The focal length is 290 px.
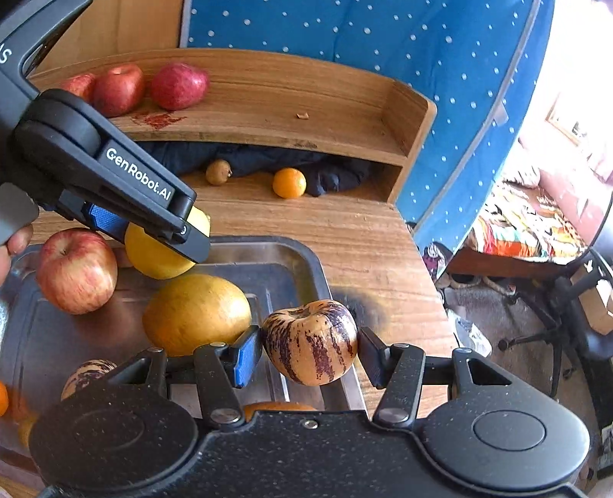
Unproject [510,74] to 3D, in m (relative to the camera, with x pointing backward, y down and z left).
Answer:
(-0.245, -0.254, -0.267)

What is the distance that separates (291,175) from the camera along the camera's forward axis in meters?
0.289

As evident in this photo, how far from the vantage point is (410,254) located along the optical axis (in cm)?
28.8

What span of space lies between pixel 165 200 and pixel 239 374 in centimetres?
7.4

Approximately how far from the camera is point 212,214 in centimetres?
26.8

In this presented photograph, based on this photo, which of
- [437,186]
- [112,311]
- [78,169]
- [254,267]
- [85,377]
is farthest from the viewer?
[437,186]

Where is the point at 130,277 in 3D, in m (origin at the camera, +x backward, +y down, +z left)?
(-0.199, 0.011, 0.145)

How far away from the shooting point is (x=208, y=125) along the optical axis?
0.256 metres

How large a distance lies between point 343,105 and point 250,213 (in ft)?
0.653

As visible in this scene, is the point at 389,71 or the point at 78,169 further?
the point at 389,71

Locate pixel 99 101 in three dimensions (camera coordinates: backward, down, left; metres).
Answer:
(-0.214, -0.182, 0.235)

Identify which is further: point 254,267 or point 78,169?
point 254,267

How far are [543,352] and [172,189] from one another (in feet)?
5.769

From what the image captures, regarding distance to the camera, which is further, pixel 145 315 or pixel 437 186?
pixel 437 186

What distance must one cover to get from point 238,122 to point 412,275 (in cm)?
23.7

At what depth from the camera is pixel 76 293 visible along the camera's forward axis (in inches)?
5.52

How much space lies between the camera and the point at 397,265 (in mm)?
273

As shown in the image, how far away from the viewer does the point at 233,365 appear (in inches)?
3.66

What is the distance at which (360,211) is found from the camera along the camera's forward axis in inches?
12.56

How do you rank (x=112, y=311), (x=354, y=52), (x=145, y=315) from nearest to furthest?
(x=145, y=315), (x=112, y=311), (x=354, y=52)

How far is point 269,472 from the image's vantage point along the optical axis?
0.041 meters

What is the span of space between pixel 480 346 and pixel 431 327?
930 millimetres

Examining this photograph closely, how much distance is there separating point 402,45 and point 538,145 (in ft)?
8.350
